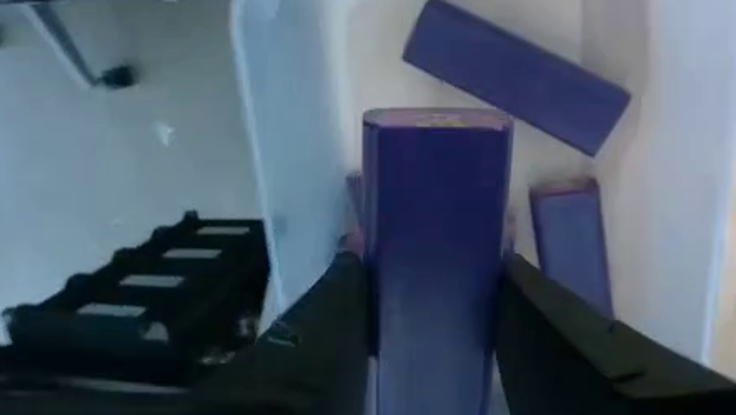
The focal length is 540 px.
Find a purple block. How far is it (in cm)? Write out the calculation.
Pixel: (462, 49)
Opposite edges: (416, 25), (613, 126)
Size in pixels = √((613 - 416)² + (126 - 25)²) = 221 px
True size ≈ 7.5 cm
Depth = focal length × true size / size in pixels = 540 × 7.5 / 221 = 18.3 cm
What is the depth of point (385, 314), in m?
0.10
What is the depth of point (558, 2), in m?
0.18
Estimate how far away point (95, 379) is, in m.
0.30
